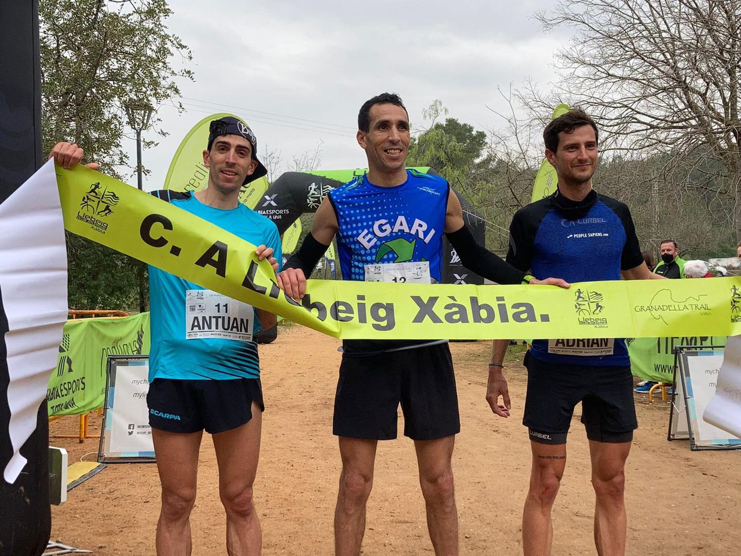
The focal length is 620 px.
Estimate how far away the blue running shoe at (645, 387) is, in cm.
1022.7
